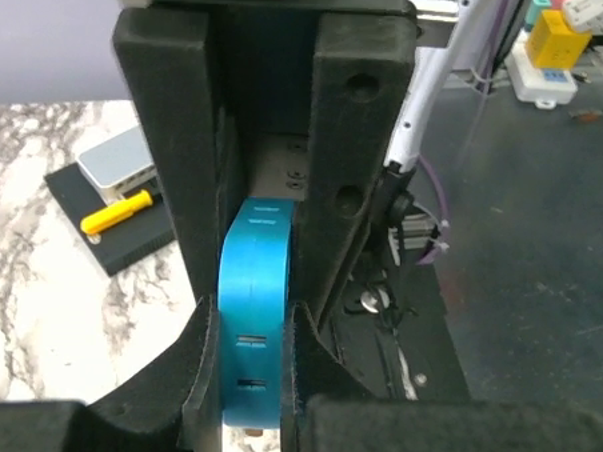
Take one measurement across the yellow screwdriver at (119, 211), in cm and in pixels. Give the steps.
Real span ≈ 8.4 cm
Opposite edges: (83, 230), (151, 196)
Span in pixels = sqrt((151 - 83)^2 + (230 - 196)^2) = 76 px
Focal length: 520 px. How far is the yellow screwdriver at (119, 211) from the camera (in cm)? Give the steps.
Depth = focal length * real span / span in pixels = 520 * 8.4 / 76 = 57.5 cm
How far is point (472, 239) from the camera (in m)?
0.640
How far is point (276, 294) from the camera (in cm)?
12.8
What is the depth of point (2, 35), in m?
0.687
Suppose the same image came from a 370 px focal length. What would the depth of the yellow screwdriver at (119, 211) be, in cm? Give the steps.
Depth = focal length * real span / span in pixels = 370 * 8.4 / 76 = 40.9 cm
